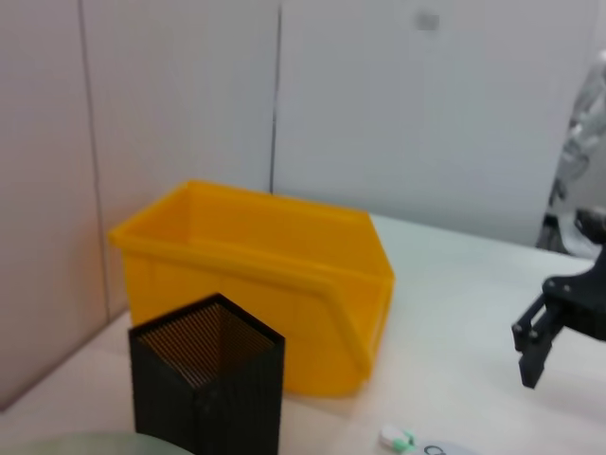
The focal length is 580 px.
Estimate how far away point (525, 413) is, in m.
0.48
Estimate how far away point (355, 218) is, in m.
0.53
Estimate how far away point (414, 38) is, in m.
0.76
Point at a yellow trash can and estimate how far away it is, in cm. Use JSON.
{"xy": [304, 264], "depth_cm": 56.0}
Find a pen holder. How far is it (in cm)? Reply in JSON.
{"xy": [206, 360], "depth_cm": 41.6}
